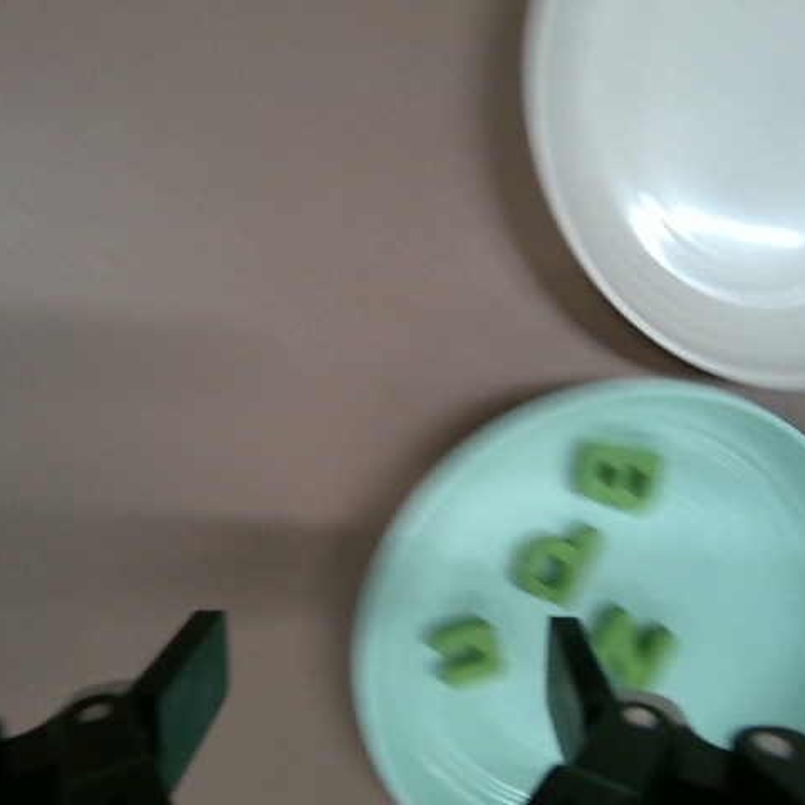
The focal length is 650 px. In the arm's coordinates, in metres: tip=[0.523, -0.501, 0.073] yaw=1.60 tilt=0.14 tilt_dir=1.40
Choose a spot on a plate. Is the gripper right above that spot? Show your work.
Plate: pixel (752, 554)
Where the gripper would land: (371, 551)
Gap right in the image ≈ 0.149 m
Gap up in the image ≈ -0.008 m
Image right, in the arm's axes = (cos(yaw), sin(yaw)) = (cos(1.60), sin(1.60)) = (-0.029, 1.000)
Image up, in the arm's axes = (-sin(yaw), cos(yaw)) = (-1.000, -0.029)
Move = gap right * image right + gap up * image up = 0.149 * (-0.029, 1.000) + (-0.008) * (-1.000, -0.029) = (0.004, 0.149) m
New position = tip + move = (0.523, -0.501) + (0.004, 0.149) = (0.527, -0.352) m
Distance to move = sqrt(0.004^2 + 0.149^2) = 0.149 m
Lined up (within 0.02 m)? 0.149 >= 0.02, so no
